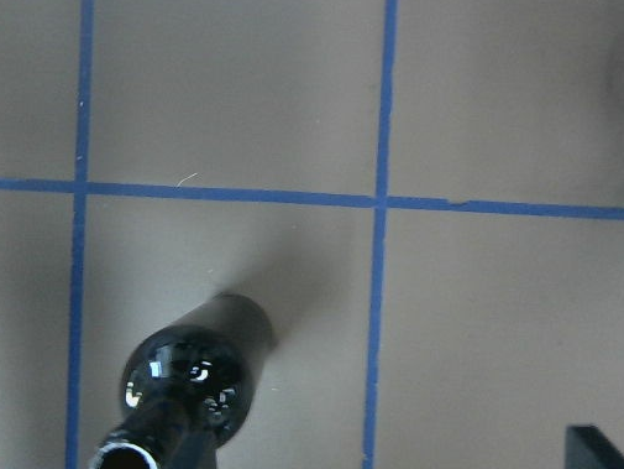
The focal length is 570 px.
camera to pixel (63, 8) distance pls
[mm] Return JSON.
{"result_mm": 455}

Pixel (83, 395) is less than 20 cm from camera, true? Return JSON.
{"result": false}

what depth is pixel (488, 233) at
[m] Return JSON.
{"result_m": 0.446}

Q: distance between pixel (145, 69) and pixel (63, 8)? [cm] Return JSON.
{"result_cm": 7.9}

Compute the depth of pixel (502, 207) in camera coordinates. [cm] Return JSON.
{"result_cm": 44.4}

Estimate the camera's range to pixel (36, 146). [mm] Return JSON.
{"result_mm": 460}

